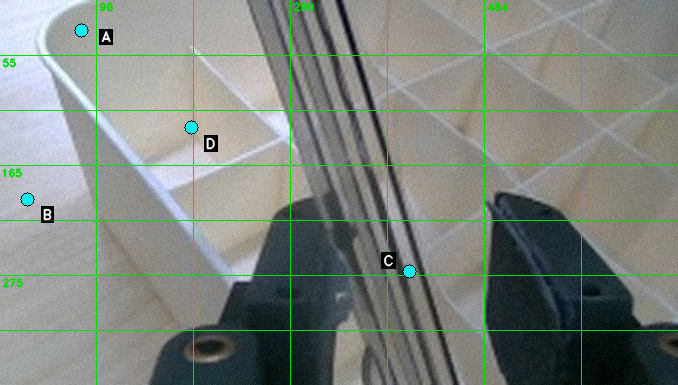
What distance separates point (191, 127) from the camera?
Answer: Point (191, 127) has a depth from the camera of 269 millimetres.
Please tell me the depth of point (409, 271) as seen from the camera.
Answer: Point (409, 271) is at a depth of 85 millimetres.
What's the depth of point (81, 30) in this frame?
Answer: In this image, the depth of point (81, 30) is roughly 212 millimetres.
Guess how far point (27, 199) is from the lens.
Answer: Judging by eye, point (27, 199) is 248 millimetres from the camera.
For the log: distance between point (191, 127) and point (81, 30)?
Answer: As the crow flies, point (191, 127) to point (81, 30) is 67 millimetres.
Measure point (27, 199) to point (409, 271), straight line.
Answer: A straight line from point (27, 199) to point (409, 271) would be 210 millimetres long.
